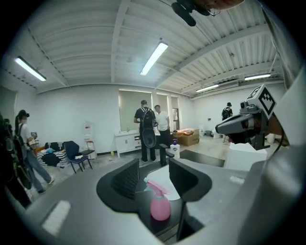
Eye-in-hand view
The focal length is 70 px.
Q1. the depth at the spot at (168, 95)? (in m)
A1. 3.798

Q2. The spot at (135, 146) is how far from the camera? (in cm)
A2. 237.9

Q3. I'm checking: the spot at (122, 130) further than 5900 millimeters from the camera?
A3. no

